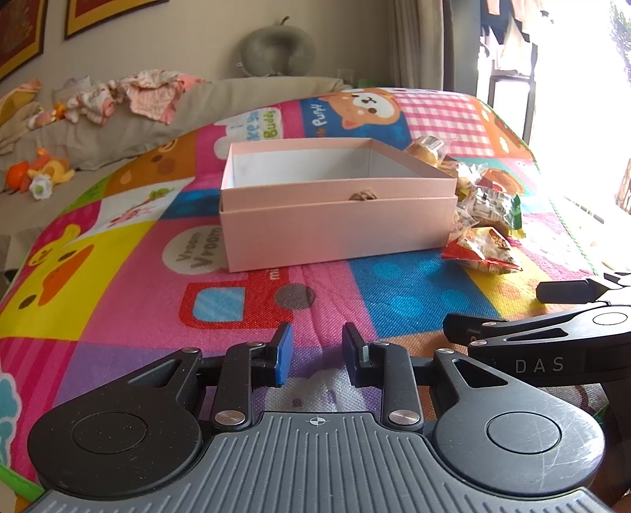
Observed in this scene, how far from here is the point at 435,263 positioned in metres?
0.241

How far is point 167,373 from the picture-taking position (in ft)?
0.258

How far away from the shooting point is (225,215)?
199 millimetres

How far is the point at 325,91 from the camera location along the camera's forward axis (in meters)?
1.027

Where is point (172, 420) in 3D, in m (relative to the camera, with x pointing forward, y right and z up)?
(0.055, -0.033, -0.037)

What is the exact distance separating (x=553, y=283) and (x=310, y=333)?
0.638 ft

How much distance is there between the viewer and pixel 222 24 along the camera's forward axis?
978 millimetres

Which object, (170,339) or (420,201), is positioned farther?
(420,201)

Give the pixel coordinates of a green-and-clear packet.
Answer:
(493, 205)

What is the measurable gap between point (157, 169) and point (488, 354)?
54.3 cm

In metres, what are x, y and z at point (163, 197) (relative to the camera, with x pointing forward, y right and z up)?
(0.379, -0.219, 0.092)

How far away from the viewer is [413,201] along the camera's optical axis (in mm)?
228

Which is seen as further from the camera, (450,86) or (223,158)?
(450,86)

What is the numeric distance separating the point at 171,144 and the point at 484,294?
553mm

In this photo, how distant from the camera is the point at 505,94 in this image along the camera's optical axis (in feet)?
7.498

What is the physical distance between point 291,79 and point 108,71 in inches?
38.31

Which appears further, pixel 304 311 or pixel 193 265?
pixel 193 265

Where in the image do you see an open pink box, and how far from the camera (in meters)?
(335, 221), 0.222 meters

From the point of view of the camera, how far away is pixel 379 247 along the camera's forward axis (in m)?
0.244

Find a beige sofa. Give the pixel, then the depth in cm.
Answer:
[141,135], 99.4 cm
